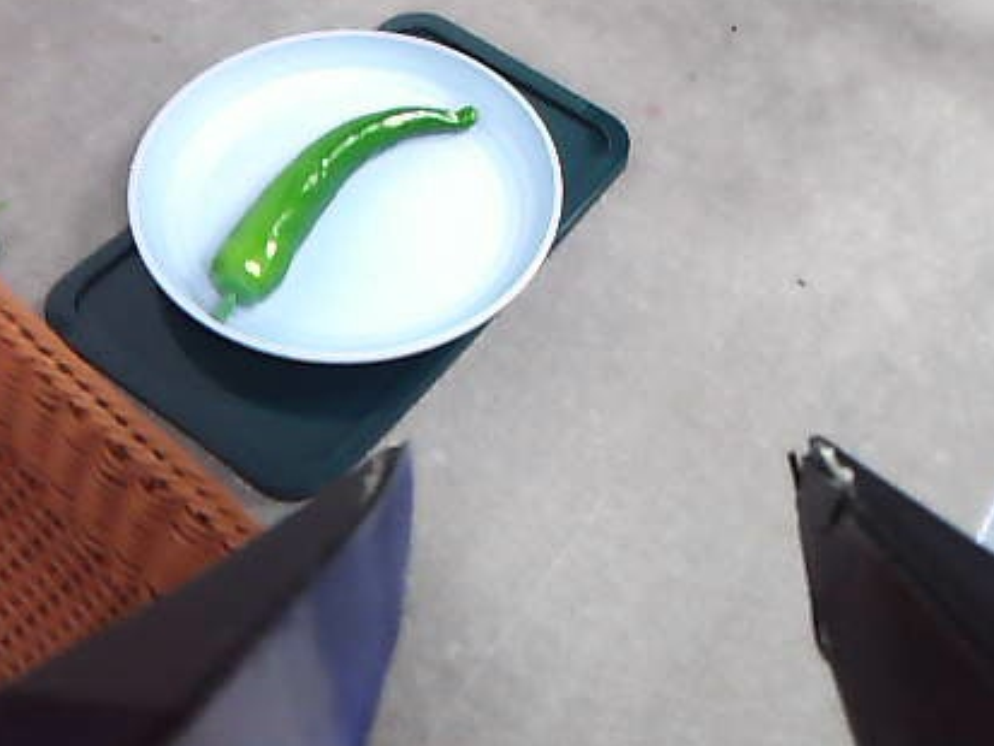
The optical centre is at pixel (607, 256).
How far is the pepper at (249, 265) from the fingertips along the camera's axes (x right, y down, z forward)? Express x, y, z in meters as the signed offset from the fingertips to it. (-0.161, -0.023, 0.359)
